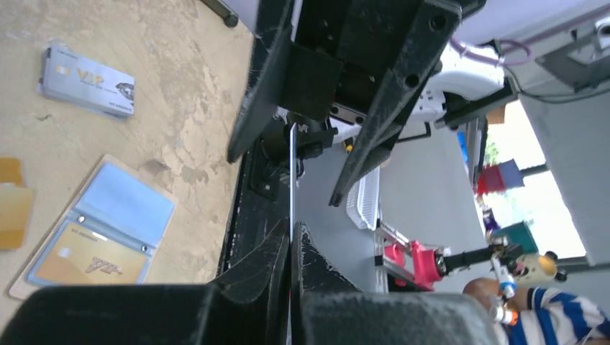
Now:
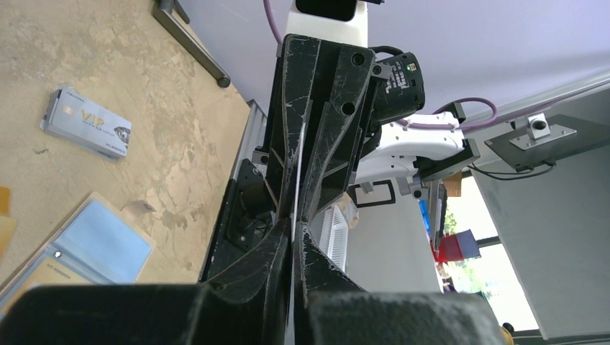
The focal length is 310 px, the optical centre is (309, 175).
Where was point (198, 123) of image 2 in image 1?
[208, 71]
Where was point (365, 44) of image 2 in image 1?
moved
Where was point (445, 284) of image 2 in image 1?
[485, 216]
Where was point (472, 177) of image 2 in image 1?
[519, 102]
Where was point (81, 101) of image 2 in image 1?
[75, 59]
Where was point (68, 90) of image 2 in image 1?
[59, 48]
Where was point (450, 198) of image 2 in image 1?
[492, 126]
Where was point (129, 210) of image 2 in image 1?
[145, 170]
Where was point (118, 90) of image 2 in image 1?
[114, 42]
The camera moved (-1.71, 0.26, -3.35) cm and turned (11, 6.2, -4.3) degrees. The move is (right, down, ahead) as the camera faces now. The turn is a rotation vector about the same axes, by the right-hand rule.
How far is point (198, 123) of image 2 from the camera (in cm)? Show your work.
In image 1: (208, 71)
Lens distortion: small
Corrected for the turn = (208, 71) rotated by (-11, -6.2, 4.3) degrees = (181, 123)
Disparity in x = 181 − 198 = -17 px
Pixels from centre = 181 − 309 = -128 px
Depth = (focal length × move right − pixels from centre × move ahead) / disparity = (310 × (-1.71) − (-128) × (-3.35)) / (-17) = (-530.1 − 428.8) / (-17) = -958.9 / (-17) = 56.4 cm
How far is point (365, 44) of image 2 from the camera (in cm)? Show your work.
In image 1: it moved, so can't triangulate
Depth by eye ≈ 20.4 cm
